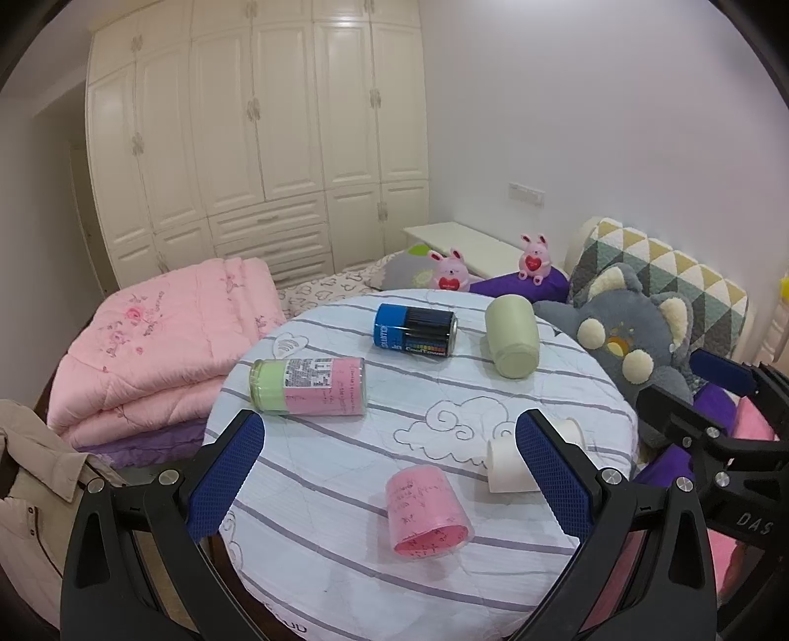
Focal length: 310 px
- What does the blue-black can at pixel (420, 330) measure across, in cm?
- It's about 6.2 centimetres across.
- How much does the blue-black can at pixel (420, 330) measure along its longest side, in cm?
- About 11.1 centimetres, I think.
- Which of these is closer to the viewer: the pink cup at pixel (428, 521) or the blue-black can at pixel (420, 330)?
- The pink cup is nearer.
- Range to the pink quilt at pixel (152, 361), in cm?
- Maybe 67.0 centimetres.
